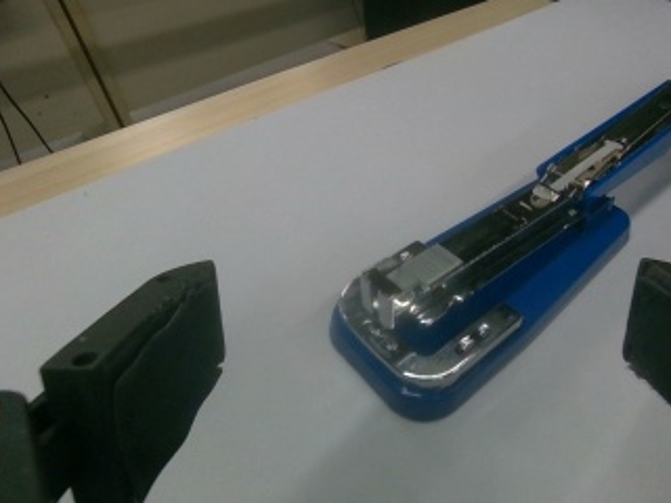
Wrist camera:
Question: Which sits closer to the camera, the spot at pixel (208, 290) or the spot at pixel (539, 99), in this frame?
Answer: The spot at pixel (208, 290)

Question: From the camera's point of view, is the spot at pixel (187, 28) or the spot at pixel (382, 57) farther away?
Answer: The spot at pixel (187, 28)

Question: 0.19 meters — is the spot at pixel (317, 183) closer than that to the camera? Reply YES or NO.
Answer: NO

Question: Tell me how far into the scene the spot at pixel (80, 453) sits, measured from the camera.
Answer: About 0.064 meters

